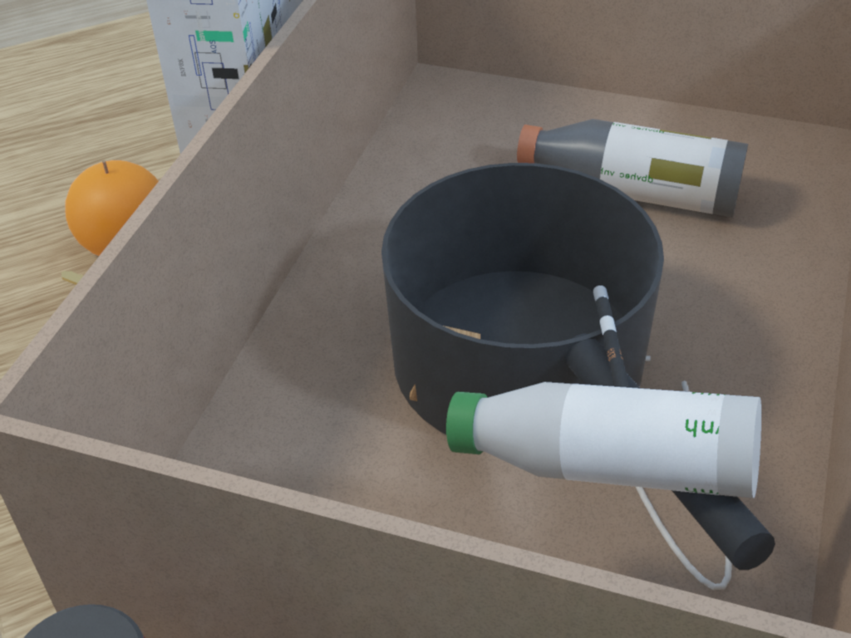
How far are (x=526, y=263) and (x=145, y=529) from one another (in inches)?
14.54

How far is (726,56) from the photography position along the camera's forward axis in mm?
929

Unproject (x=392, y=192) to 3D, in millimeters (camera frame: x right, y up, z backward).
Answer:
(-26, 99, -897)

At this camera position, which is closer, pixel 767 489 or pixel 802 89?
pixel 767 489

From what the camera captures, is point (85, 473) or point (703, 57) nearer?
point (85, 473)

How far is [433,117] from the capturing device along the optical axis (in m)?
0.968

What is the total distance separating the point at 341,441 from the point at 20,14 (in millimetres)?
1961

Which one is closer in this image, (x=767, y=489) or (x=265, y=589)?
(x=265, y=589)

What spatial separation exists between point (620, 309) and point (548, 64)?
297 millimetres

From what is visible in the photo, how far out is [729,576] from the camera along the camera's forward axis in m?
0.637

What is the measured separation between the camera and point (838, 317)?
78.4cm

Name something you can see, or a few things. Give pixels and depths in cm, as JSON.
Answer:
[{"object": "pen", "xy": [610, 338], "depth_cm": 62.5}]

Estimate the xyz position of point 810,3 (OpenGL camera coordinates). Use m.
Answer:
(0.294, 0.240, -0.877)

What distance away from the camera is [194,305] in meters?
0.696

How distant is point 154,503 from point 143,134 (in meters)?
0.526

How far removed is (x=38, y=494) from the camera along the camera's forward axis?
54.3 cm

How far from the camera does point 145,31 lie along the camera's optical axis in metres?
1.088

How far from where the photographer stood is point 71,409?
58.5cm
